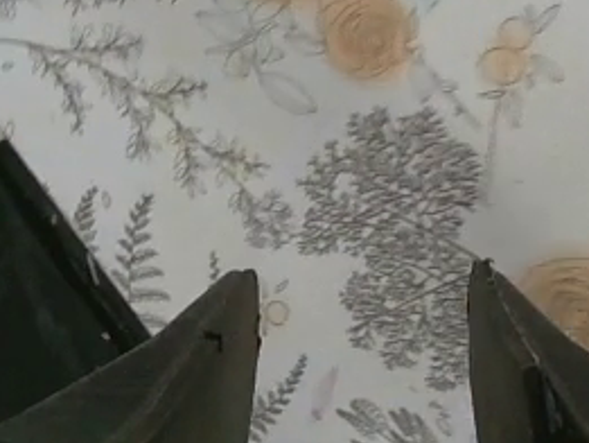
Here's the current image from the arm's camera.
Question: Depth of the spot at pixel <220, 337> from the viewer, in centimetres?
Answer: 11.3

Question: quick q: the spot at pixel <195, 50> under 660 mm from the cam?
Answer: yep

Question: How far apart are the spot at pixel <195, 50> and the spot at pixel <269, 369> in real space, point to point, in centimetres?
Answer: 10.3

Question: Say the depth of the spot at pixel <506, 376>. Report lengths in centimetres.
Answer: 10.6

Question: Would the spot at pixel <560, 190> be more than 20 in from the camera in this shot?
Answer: nope

